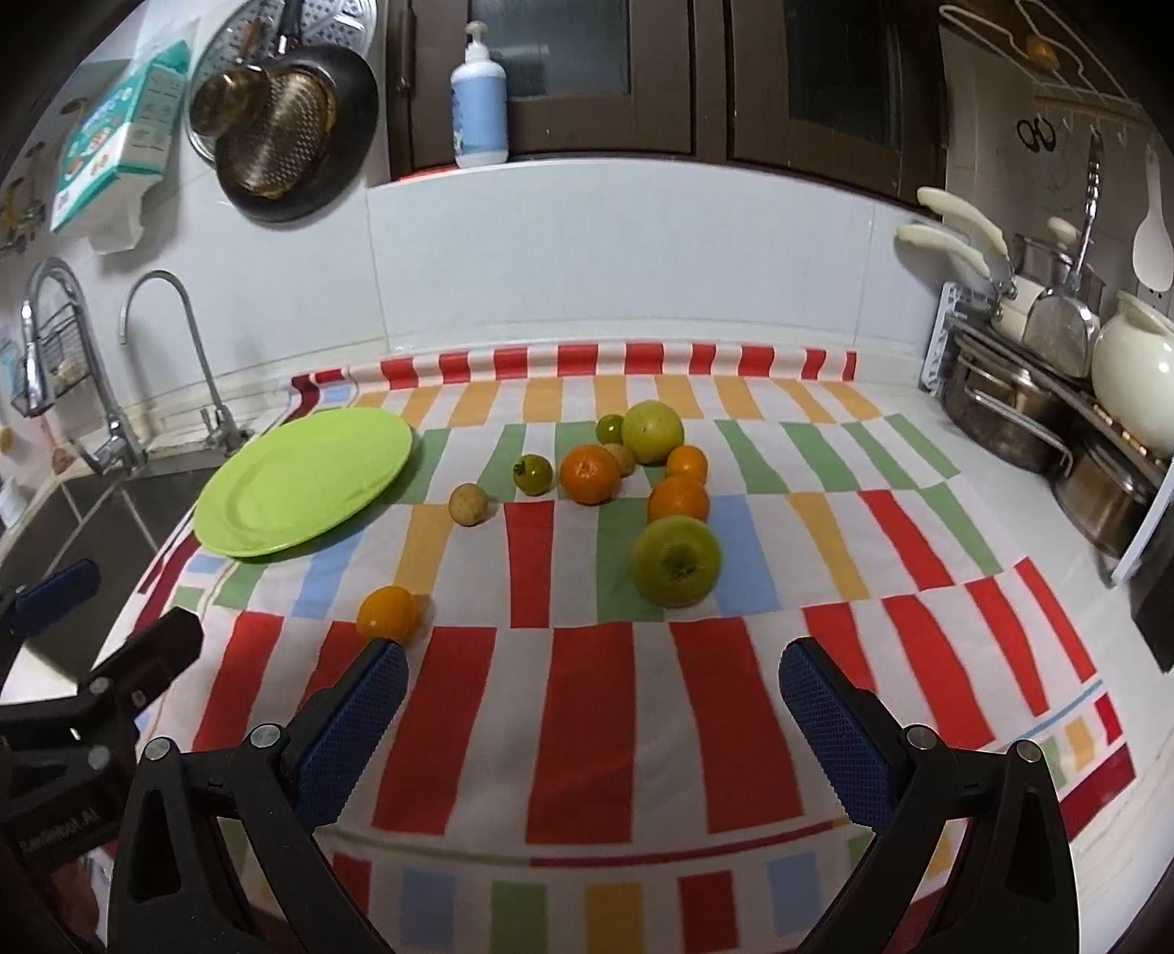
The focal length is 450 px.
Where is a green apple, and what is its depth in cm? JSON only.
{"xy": [676, 558], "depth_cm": 22.7}
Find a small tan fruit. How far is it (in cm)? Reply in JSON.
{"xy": [468, 503], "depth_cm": 29.2}
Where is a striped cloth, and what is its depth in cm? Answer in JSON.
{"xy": [587, 705], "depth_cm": 20.0}
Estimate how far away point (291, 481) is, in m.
0.343
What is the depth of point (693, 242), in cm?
42.5
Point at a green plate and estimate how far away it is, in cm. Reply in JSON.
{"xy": [301, 483], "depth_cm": 34.0}
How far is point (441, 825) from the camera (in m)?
0.150
